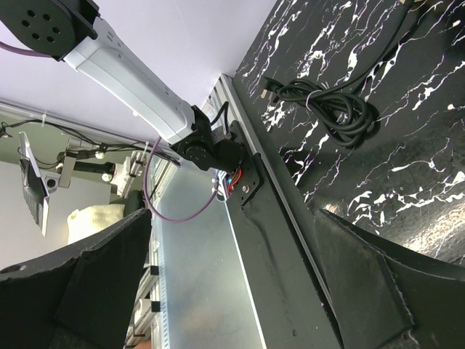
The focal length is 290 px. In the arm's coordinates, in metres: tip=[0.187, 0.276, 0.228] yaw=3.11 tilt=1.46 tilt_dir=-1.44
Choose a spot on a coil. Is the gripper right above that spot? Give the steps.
Coil: at (327, 102)
Going straight down, the gripper lands at: (429, 263)
Error right in the image ≈ -0.054 m
Error up in the image ≈ 0.229 m
Image right, in the arm's axes = (cos(yaw), sin(yaw)) = (cos(3.11), sin(3.11)) = (-1.000, 0.032)
Image up, in the arm's axes = (-sin(yaw), cos(yaw)) = (-0.032, -1.000)
Move = error right × image right + error up × image up = -0.054 × (-1.000, 0.032) + 0.229 × (-0.032, -1.000) = (0.047, -0.231) m
New position = tip + move = (0.187, 0.276) + (0.047, -0.231) = (0.234, 0.045) m
Length of the move = √(0.047² + (-0.231)²) = 0.236 m
Lined up (within 0.02 m)? 0.236 ≥ 0.02, so no
